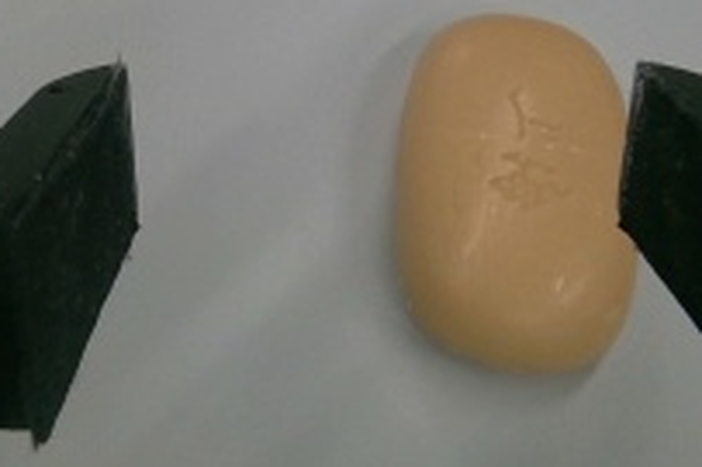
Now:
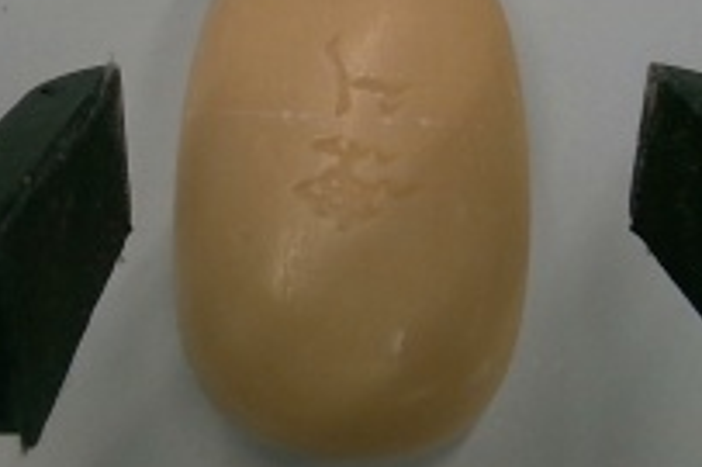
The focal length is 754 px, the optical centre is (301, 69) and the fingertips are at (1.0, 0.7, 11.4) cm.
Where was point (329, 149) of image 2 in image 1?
[513, 159]
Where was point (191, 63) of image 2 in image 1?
[403, 100]
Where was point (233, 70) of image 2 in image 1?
[443, 105]
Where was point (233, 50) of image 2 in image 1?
[442, 91]
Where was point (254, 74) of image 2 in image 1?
[458, 107]
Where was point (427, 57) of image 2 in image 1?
[574, 107]
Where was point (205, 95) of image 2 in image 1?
[420, 120]
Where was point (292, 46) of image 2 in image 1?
[484, 91]
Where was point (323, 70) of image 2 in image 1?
[507, 110]
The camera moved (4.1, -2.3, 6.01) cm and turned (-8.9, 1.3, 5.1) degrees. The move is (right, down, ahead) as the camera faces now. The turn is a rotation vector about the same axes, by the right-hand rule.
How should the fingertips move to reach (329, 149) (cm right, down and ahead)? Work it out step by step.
Match in image 1: (513, 159)
Lens distortion: small
Corrected for the turn = (513, 159) rotated by (8.9, -1.3, -5.1) degrees = (496, 23)
Parallax in x = 496 - 329 = 167 px
Pixels from centre = 496 - 301 = 195 px
Depth = (focal length * move right - pixels from centre * move ahead) / parallax = (754 * 4.1 - 195 * 6.01) / 167 = (3091.4 - 1171.95) / 167 = 1919.45 / 167 = 11.5 cm
Right of the camera = (x - centre x) * depth / focal length = (329 - 301) * 11.5 / 754 = 0.4 cm
Down from the camera = (y - centre y) * depth / focal length = (149 - 69) * 11.5 / 754 = 1.2 cm
Offset = (right, down, depth) - fingertips = (0.4, 1.2, 11.5) - (1.0, 0.7, 11.4) = (-0.6, 0.5, 0.1) cm
Between the fingers? yes
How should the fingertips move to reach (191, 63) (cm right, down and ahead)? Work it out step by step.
Match in image 1: (403, 100)
Lens distortion: small
Corrected for the turn = (403, 100) rotated by (8.9, -1.3, -5.1) degrees = (383, -26)
Parallax in x = 383 - 191 = 192 px
Pixels from centre = 383 - 301 = 82 px
Depth = (focal length * move right - pixels from centre * move ahead) / parallax = (754 * 4.1 - 82 * 6.01) / 192 = (3091.4 - 492.82) / 192 = 2598.58 / 192 = 13.5 cm
Right of the camera = (x - centre x) * depth / focal length = (191 - 301) * 13.5 / 754 = -2.0 cm
Down from the camera = (y - centre y) * depth / focal length = (63 - 69) * 13.5 / 754 = -0.1 cm
Offset = (right, down, depth) - fingertips = (-2.0, -0.1, 13.5) - (1.0, 0.7, 11.4) = (-3.0, -0.8, 2.1) cm
Between the fingers? no
